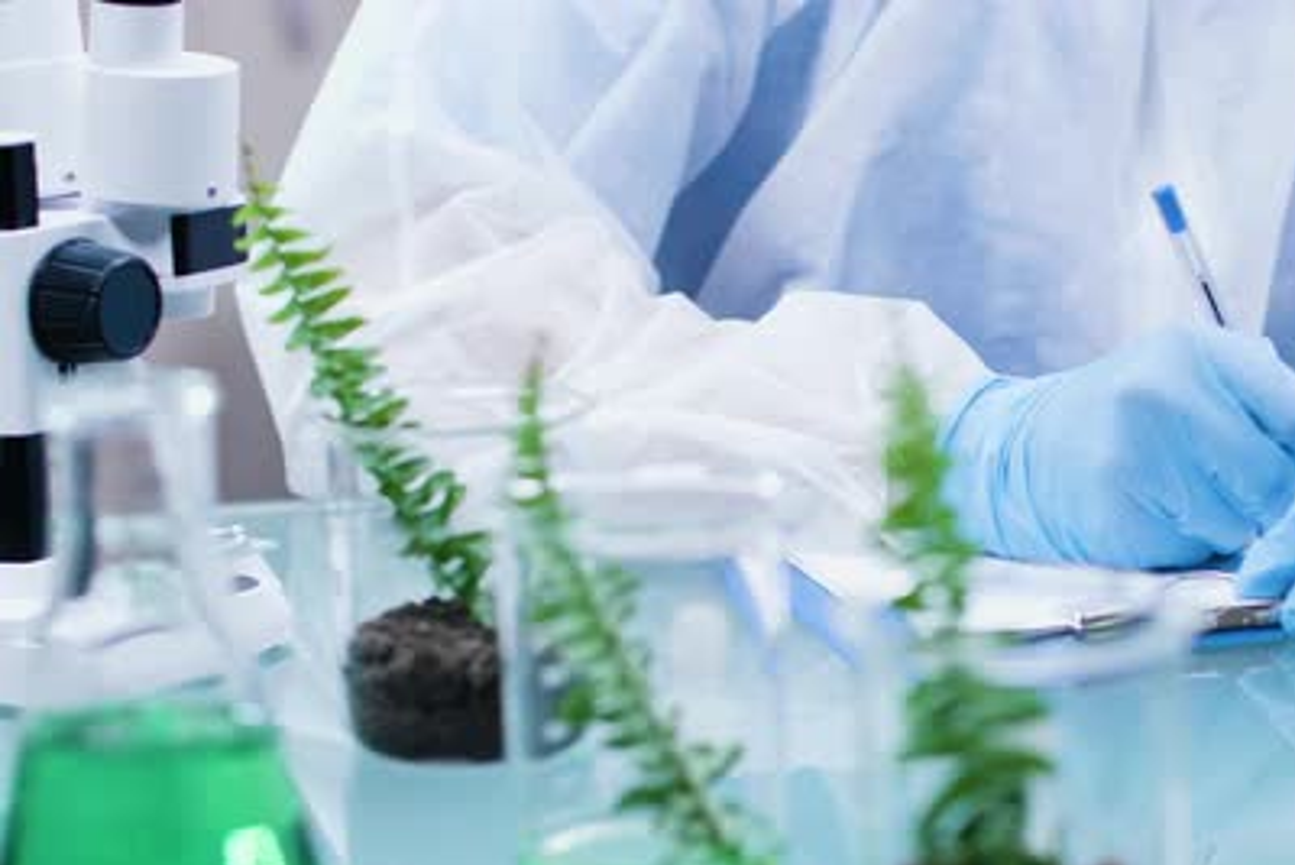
> What depth would a depth sensor at the camera report for the small plant sprout @ <959, 707> (cm)? Spell it out.
seventy-seven centimetres
> What's the 3D distance the plant in glass jar @ <979, 827> to point <1141, 523> (cm)? Spell it out.
fifty-three centimetres
> The plant in glass jar @ <979, 827> — depth (cm)? Spell it out.
seventy-eight centimetres
> What's the z-distance of the blue pen @ <1189, 251> from the camera (cm)? Spell it out.
one hundred sixty-one centimetres
